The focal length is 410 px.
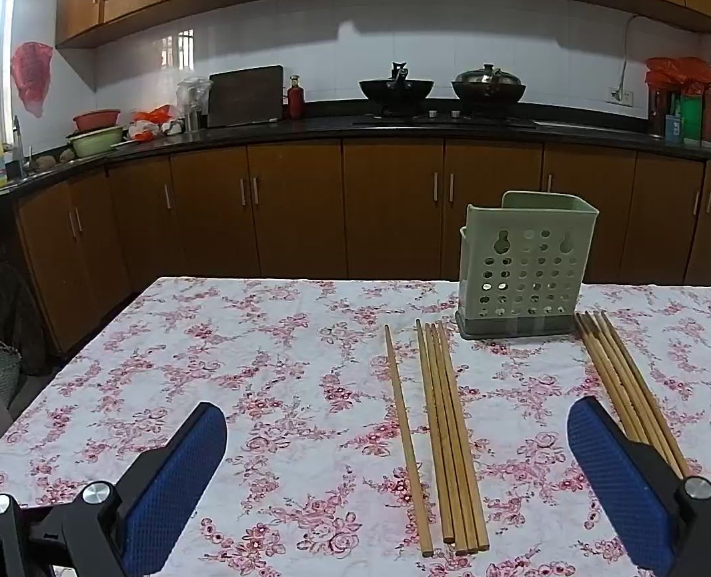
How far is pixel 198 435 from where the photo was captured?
99 mm

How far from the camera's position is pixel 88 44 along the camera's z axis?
175.2cm

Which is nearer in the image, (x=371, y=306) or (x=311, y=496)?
(x=311, y=496)

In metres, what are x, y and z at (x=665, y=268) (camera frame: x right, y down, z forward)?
(1.363, -0.086, 1.445)

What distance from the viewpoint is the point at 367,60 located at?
1783mm

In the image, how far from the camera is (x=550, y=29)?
1566 mm

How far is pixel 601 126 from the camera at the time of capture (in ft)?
5.627

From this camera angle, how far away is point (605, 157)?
51.48 inches

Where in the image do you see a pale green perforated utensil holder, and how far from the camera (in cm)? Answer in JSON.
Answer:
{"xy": [526, 268], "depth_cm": 37.2}

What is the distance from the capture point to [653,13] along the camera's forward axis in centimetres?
130.8

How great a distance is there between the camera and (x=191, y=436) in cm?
9.7

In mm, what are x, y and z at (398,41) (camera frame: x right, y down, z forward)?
(182, -1192, 1723)

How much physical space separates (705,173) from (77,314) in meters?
2.766

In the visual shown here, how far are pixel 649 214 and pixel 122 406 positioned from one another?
181.0 centimetres

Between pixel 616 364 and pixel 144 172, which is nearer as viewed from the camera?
pixel 616 364

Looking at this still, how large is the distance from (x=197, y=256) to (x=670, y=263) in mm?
2114

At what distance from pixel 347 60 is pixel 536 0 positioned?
39.69 inches

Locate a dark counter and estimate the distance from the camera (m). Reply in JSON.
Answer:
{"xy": [399, 126], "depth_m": 1.405}

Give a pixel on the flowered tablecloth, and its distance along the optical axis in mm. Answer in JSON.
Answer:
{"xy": [279, 386], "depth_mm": 359}

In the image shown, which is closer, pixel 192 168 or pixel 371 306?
pixel 371 306
